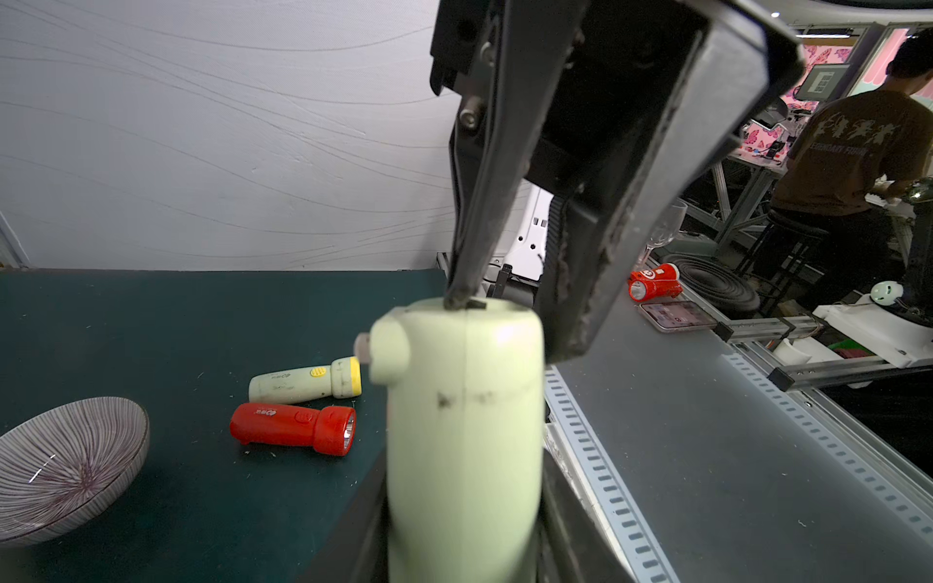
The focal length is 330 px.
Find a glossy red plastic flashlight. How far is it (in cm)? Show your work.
Pixel: (322, 430)
Edge pixels: (231, 419), (354, 432)
Span in pixels = √((354 − 231)² + (432 − 419)²) = 124 px
Actual span ≈ 12.5 cm
Depth = focal length × actual span ÷ span in pixels = 330 × 12.5 ÷ 124 = 33.3 cm
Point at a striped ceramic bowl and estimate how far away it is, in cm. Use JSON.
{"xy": [73, 456], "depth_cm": 29.9}
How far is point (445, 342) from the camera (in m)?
0.067
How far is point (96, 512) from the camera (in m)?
0.259
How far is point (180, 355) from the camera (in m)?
0.428
